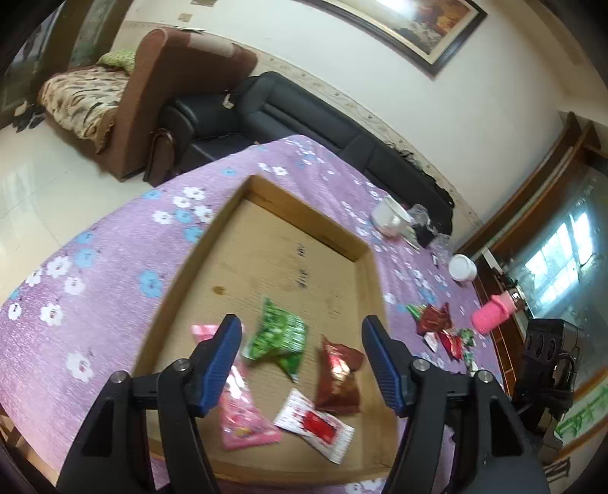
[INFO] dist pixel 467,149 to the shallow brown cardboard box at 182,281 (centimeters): 202.8
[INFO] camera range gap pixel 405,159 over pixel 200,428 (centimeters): 136.6
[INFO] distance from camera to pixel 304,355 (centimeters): 19.6
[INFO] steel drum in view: no
